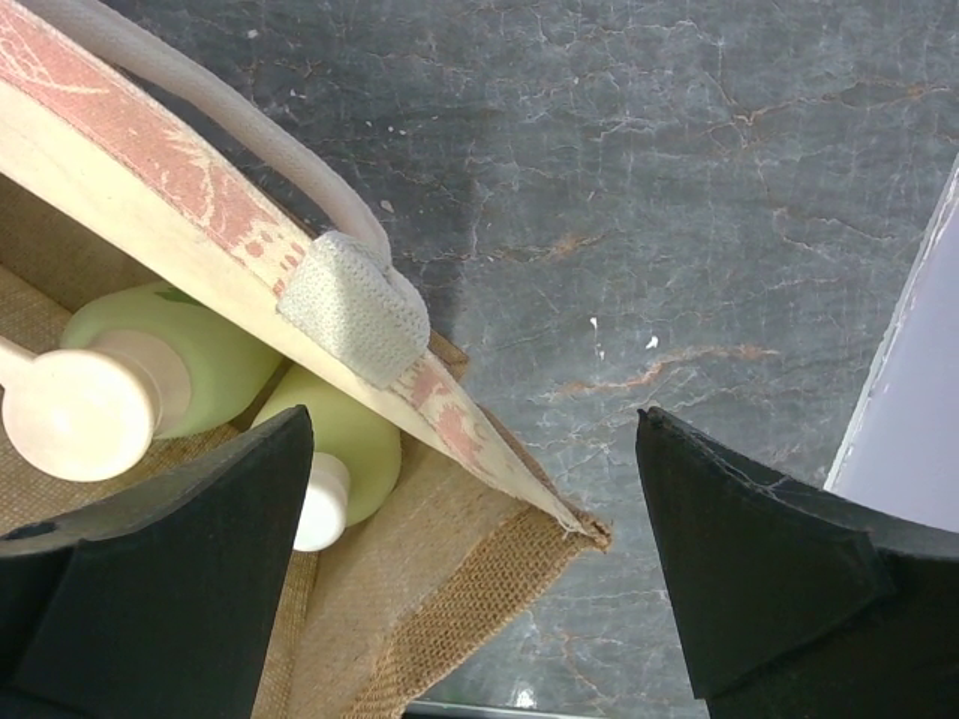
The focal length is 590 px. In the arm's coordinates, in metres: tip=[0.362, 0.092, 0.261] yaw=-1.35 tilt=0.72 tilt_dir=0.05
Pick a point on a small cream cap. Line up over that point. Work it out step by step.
Small cream cap: pixel (322, 507)
Spot straight below the gripper: (468, 419)
Gap right in the picture: about -0.050 m
Gap up in the picture: about -0.057 m
Picture right, in the arm's axes = (cos(yaw), sin(yaw)) = (cos(-1.35), sin(-1.35)) = (0.219, -0.976)
Picture up, in the arm's axes = (-sin(yaw), cos(yaw)) = (0.976, 0.219)
Move = gap right * picture right + gap up * picture up = -0.050 * (0.219, -0.976) + (-0.057) * (0.976, 0.219) = (-0.067, 0.036) m
Goal = tip + move = (0.362, 0.092) + (-0.067, 0.036) = (0.295, 0.128) m
Length of the move = sqrt((-0.067)^2 + 0.036^2) = 0.076 m
Lined up before the move (within 0.02 m)? 0.076 >= 0.02, so no
